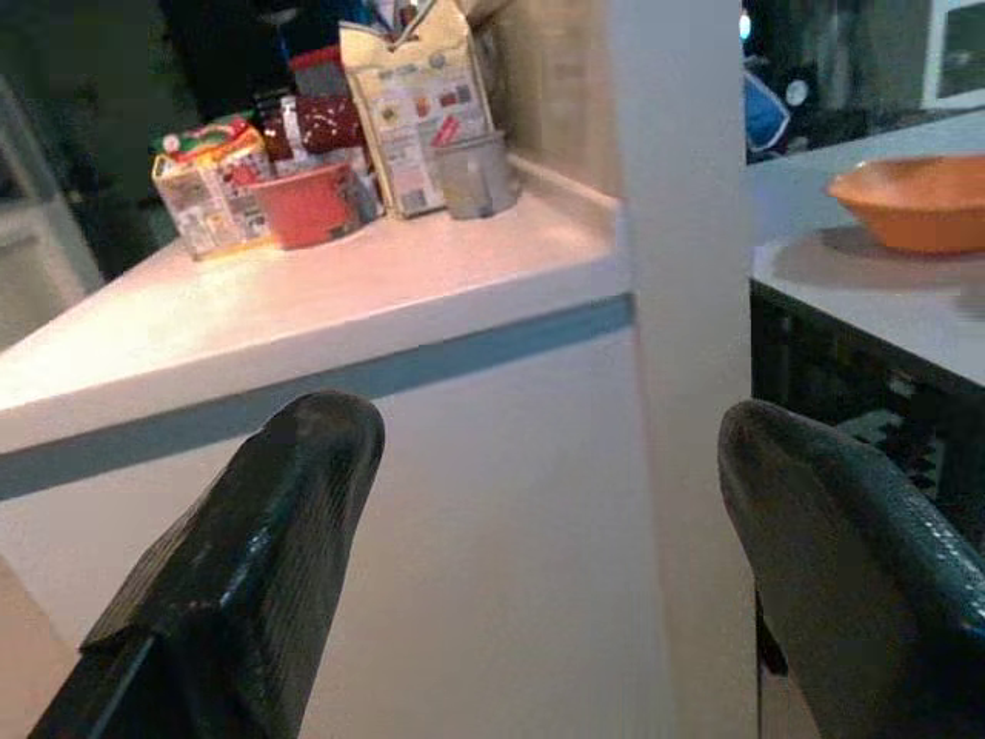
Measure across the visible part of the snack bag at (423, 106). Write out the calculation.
Actual span ≈ 14.8 cm
Edge pixels: (362, 122), (485, 92)
Span in the image = √((485 − 362)² + (122 − 92)²) = 127 px
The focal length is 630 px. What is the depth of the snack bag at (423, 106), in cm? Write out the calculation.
Distance = focal length × actual span / span in the image = 630 × 14.8 / 127 = 73.4 cm
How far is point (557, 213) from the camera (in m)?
0.63
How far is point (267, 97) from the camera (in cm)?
90.8
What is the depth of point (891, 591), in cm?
6.1
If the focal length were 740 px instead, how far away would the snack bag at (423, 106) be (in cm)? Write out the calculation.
Distance = focal length × actual span / span in the image = 740 × 14.8 / 127 = 86.2 cm
